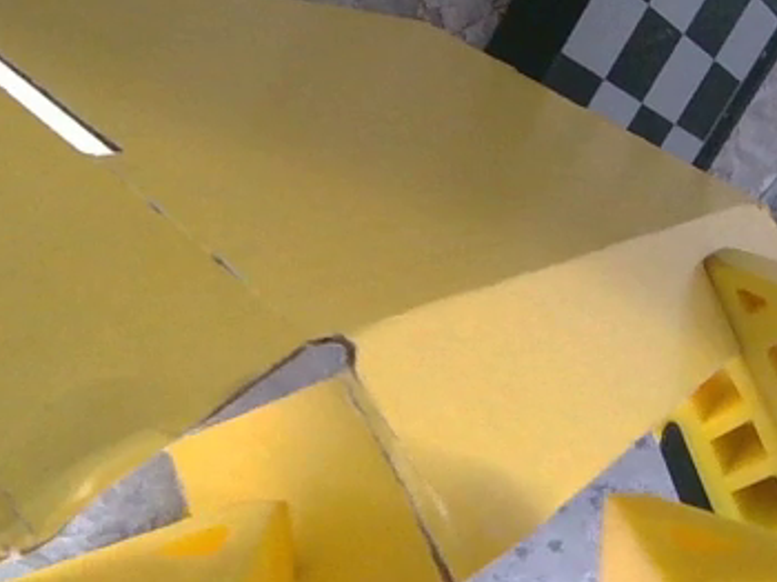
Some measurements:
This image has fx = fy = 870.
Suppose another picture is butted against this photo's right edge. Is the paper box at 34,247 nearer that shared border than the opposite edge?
no
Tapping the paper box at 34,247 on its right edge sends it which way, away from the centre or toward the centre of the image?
away from the centre
